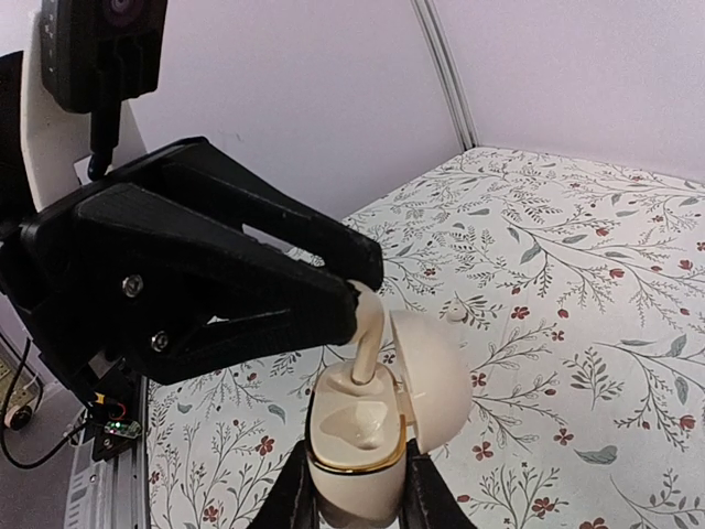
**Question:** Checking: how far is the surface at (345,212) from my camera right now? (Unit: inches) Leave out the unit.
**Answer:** 28.1

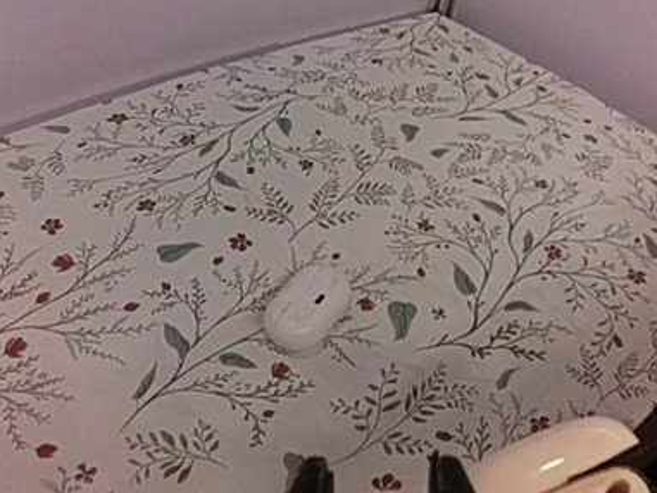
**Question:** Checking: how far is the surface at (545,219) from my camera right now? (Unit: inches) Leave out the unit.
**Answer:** 18.7

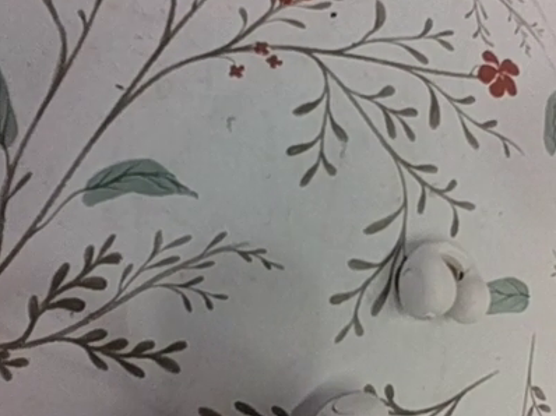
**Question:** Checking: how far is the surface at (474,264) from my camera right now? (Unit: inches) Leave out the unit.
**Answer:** 5.0

